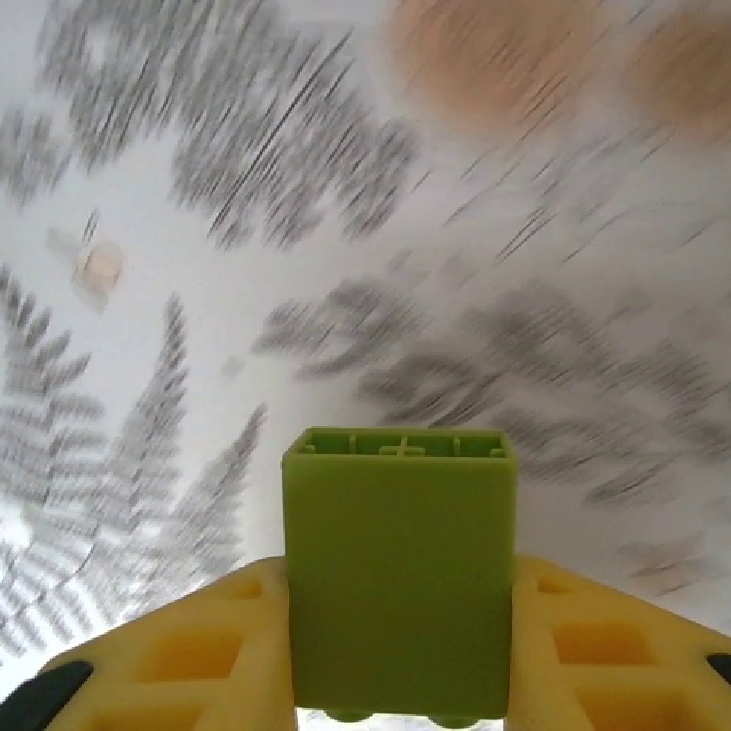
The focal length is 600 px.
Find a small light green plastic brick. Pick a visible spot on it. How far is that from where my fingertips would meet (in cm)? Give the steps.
Where the fingertips would meet: pixel (397, 591), depth ≈ 9.3 cm
Small light green plastic brick: pixel (401, 517), depth ≈ 7.9 cm
Forward = object depth - fingertip depth = 7.9 - 9.3 = -1.4 cm
Right of the fingertips ≈ 0.0 cm
Down from the fingertips ≈ -1.5 cm
Straight-line distance = √(forward² + right² + down²) = √((-1.4)² + 0.0² + (-1.5)²) = 2.1 cm
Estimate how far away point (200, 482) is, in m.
0.120
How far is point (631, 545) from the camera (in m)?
0.117
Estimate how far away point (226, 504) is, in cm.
12.0
